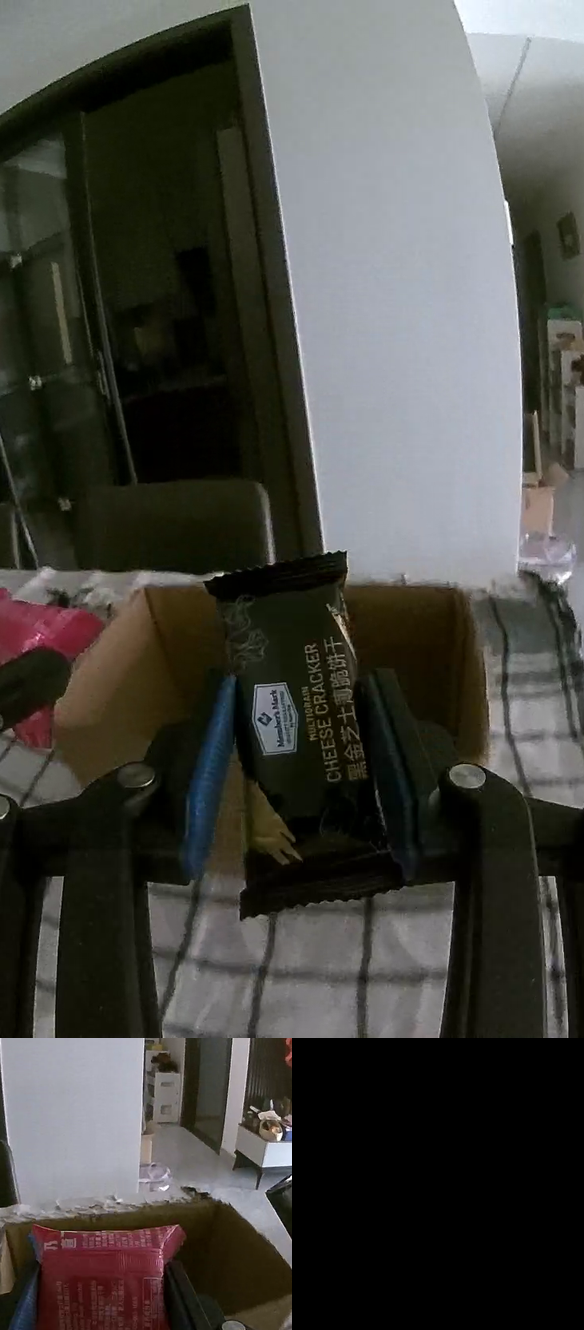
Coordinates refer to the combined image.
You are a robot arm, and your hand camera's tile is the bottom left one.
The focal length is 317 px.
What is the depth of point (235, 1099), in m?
2.38
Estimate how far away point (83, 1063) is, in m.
1.22
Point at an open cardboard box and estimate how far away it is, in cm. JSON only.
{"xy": [249, 1250], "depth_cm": 28.2}
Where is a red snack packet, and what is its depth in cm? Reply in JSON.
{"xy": [104, 1286], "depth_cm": 10.7}
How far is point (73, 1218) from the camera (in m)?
0.30
